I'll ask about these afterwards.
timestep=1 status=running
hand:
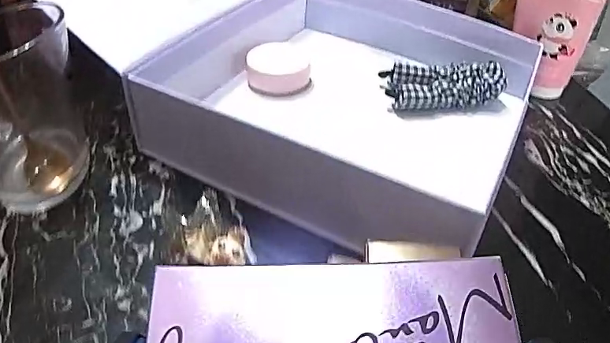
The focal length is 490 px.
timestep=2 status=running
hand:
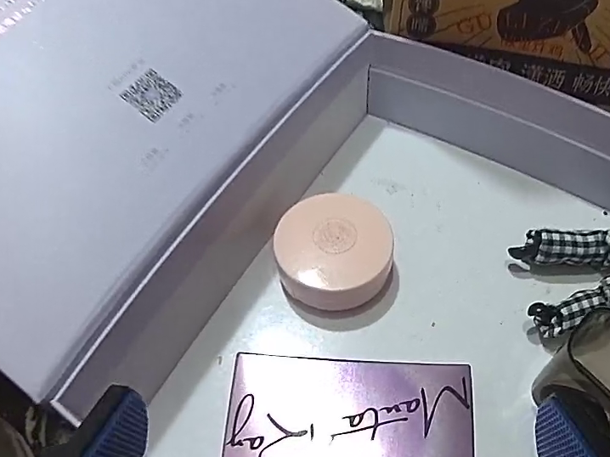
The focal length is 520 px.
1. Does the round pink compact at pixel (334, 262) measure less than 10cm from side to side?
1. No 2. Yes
2
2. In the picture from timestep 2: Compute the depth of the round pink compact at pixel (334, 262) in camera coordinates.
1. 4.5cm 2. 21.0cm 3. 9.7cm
2
